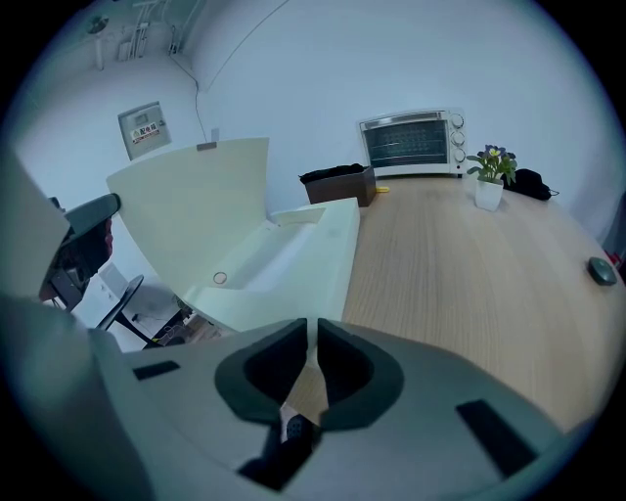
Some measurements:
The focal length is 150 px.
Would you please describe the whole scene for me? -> A gripper reaches in from the bottom of a wide, rounded view of a table against a pale wall. On the table are an open pale container with its lid raised, a dark box, a toaster oven, a potted plant with flowers, and a couple of dark items to the right. A panel is mounted on the wall to the left, and part of the room is visible below it.
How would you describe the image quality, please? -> Fisheye-distorted, slightly soft, with a cool tint and dark corners.
What's nearer the camera in this picture, the dark box @ [336, 184] or the spot at [294, 200]? Return JSON. -> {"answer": "dark box @ [336, 184]"}
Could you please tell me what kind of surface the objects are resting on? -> They are resting on a light wood-grain tabletop.
